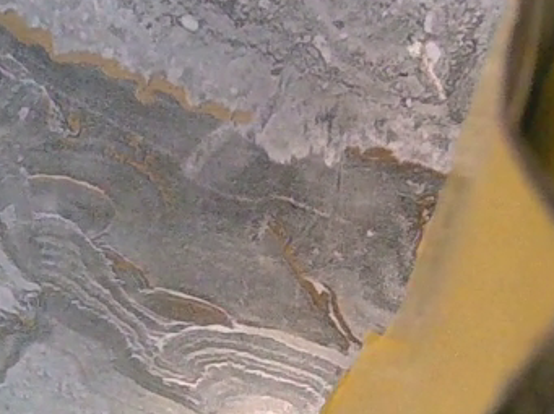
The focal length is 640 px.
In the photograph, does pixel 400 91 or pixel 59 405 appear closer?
pixel 400 91

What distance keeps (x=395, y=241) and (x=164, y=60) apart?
48 mm

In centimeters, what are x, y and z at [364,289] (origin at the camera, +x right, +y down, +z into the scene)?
(1.5, 1.4, 10.9)

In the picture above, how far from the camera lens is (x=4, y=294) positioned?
12.1cm

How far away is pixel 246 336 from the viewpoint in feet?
0.38

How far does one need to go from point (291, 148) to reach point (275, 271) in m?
0.02

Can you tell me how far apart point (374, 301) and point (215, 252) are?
0.03m

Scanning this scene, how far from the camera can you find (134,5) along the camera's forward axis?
0.10 meters

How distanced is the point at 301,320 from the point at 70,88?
0.184ft

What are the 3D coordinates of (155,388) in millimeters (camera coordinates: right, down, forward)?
(-23, 34, 120)

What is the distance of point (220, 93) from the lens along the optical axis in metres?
0.11

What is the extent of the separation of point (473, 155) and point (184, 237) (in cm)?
5.1

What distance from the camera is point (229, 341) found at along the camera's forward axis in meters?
0.12

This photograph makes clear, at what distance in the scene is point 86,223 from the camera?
115 mm

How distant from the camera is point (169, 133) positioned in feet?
0.36

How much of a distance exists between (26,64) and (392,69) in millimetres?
61

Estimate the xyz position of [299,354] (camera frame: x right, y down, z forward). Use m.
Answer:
(0.004, 0.027, 0.114)

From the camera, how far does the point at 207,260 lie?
0.370 ft

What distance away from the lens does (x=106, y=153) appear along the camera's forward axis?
0.365 feet

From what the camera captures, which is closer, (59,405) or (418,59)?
(418,59)
